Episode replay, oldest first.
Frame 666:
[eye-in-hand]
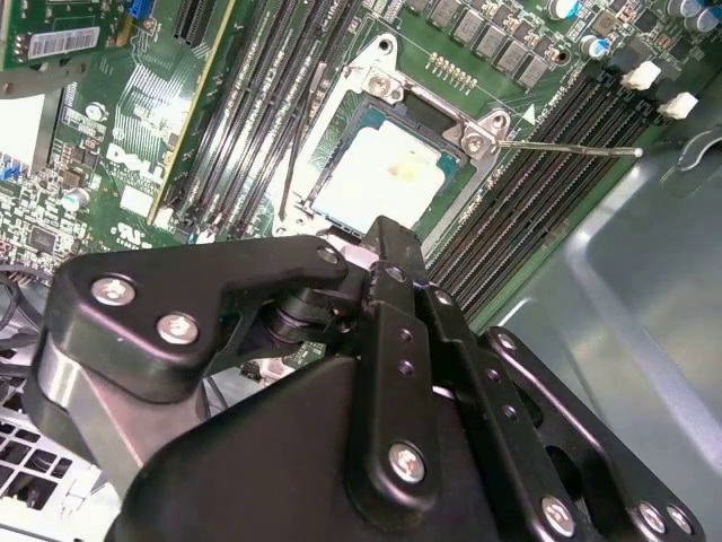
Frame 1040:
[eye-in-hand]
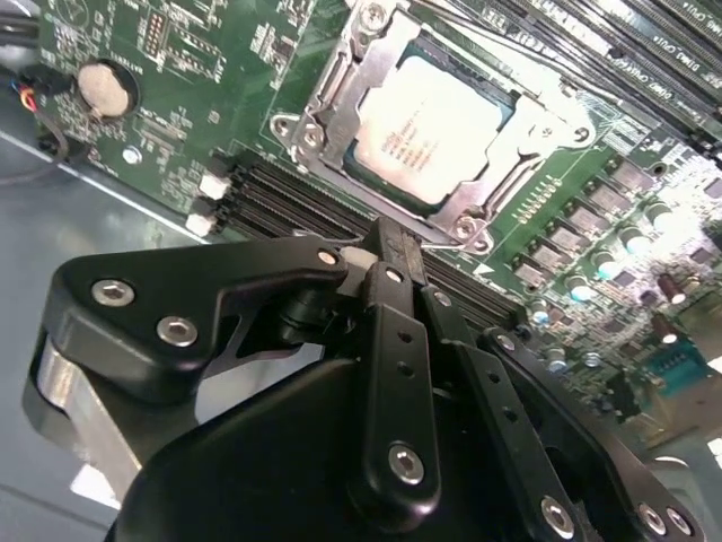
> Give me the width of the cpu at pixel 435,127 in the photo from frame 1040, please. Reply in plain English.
About 1.9 in across.
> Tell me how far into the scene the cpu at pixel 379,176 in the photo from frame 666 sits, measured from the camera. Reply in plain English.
Estimated at 7.7 in.
